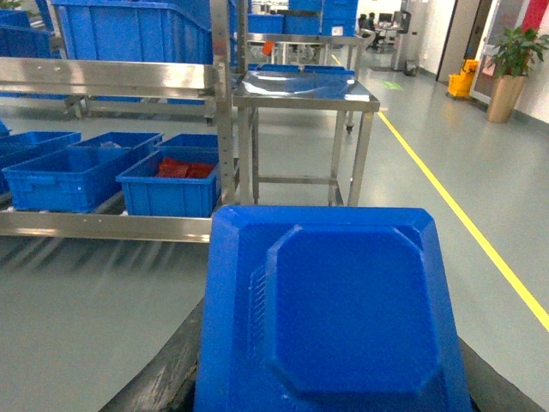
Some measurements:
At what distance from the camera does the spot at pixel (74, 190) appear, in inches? It's roughly 52.1 in from the lens.
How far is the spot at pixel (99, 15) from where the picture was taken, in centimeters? Approximately 97.5 cm.
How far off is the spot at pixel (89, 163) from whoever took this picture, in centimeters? 168.9 cm or so.
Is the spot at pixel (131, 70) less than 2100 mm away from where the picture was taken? yes
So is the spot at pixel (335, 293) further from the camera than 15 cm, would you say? no
